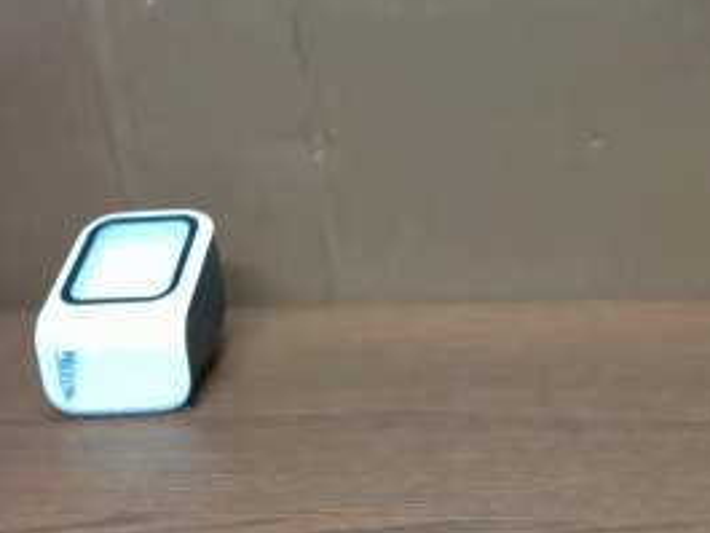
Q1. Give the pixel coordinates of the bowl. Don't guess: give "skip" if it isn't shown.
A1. skip

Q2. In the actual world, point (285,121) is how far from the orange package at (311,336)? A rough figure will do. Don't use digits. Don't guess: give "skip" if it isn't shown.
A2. skip

Q3. distance camera the brown wall at (708,68)
A rough figure will do. Don't use digits. Don't guess: give "skip" if it isn't shown.
A3. fifty-four centimetres

